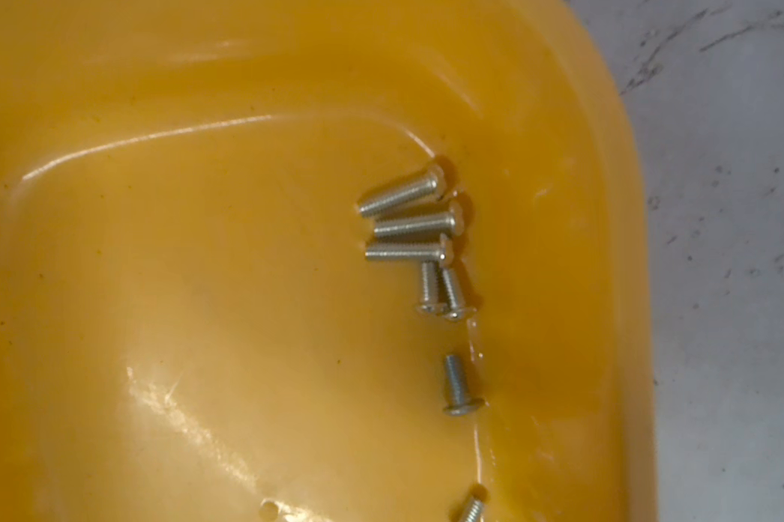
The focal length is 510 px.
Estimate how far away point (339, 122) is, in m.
0.14
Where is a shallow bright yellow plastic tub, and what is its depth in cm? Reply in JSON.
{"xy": [45, 371], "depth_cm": 14.8}
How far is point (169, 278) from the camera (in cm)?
14.5
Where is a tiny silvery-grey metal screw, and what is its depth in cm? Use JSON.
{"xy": [429, 183], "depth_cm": 13.4}
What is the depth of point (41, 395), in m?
0.15
